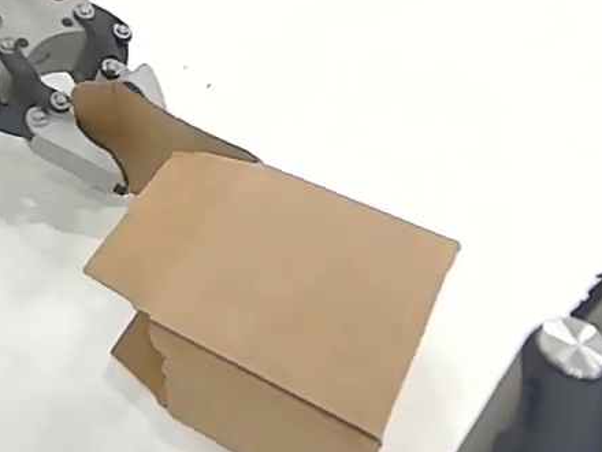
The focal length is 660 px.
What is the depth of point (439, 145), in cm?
36.6
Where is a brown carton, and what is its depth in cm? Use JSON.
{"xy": [281, 299], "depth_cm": 21.8}
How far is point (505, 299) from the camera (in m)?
0.302
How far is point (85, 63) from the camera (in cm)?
33.1
